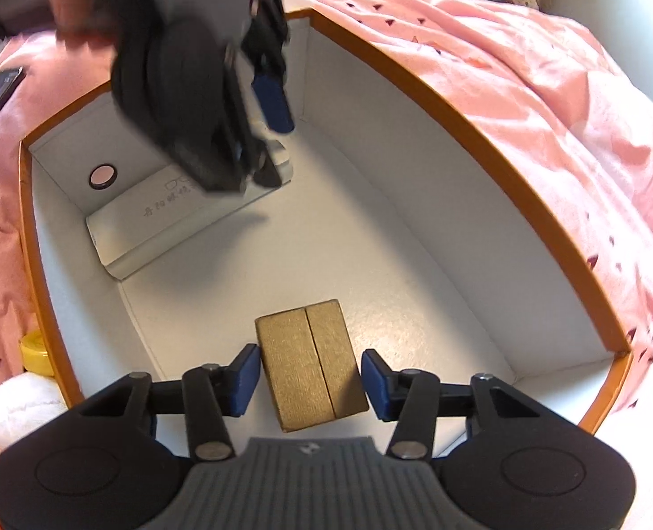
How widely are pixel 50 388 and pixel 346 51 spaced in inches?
11.51

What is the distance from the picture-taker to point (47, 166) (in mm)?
148

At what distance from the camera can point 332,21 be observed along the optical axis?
17.7 cm

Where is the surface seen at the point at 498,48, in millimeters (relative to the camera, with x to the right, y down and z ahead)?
(253, -316, 362)

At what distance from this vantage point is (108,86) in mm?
143

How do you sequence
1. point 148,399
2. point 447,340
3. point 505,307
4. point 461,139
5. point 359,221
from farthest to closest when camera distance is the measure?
point 359,221, point 447,340, point 505,307, point 461,139, point 148,399

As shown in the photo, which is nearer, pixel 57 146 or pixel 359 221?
pixel 57 146

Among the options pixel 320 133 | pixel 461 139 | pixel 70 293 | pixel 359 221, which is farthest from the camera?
pixel 320 133

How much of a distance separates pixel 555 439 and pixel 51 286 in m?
0.18

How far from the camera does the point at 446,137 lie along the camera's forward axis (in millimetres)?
165

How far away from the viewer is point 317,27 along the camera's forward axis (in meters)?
0.19

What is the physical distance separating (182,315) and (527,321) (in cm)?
22.2

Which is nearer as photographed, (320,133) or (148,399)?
(148,399)

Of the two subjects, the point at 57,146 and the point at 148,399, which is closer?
the point at 148,399

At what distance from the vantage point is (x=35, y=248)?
0.355 feet

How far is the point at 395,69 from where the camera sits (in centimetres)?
16.5

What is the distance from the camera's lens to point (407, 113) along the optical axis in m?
0.18

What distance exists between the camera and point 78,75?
0.18m

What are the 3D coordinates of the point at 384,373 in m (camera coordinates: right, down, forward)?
(0.019, 0.035, 0.105)

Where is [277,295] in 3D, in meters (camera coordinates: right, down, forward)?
(-0.032, 0.020, 0.219)

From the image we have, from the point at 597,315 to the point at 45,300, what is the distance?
0.25 m

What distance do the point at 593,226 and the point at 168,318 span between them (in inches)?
14.28

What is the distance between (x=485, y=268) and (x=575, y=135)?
358 millimetres
